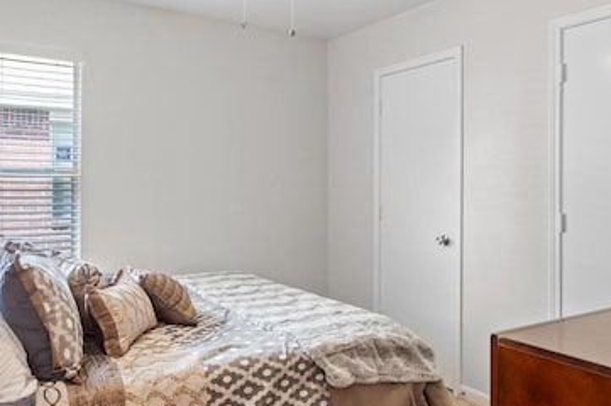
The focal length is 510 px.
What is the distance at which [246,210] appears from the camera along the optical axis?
4.11m

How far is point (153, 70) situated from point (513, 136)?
2.44 metres

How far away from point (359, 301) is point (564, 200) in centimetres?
188

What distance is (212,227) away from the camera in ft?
12.9

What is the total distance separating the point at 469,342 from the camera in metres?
3.44

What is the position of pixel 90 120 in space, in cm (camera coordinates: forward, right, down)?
(334, -147, -56)

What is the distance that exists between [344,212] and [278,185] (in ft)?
2.04

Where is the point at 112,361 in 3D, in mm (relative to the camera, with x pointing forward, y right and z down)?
(1901, -728, 590)

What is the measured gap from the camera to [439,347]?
11.9 feet

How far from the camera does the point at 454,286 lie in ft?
11.6

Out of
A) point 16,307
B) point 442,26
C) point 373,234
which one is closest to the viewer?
point 16,307

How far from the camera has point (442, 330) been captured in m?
3.61

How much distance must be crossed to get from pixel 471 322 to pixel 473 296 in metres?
0.16

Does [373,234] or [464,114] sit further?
[373,234]

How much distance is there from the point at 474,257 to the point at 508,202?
1.41 ft

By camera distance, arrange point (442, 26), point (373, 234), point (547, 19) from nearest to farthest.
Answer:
point (547, 19)
point (442, 26)
point (373, 234)

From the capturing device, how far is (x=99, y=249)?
133 inches

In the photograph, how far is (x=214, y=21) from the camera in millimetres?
3850

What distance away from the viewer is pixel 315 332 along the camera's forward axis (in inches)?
91.8

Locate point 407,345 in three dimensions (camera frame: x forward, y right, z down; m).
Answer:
(2.40, 0.44, 0.63)

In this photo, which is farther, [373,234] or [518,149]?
[373,234]

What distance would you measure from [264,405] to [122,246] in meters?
1.93

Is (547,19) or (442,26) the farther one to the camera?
(442,26)
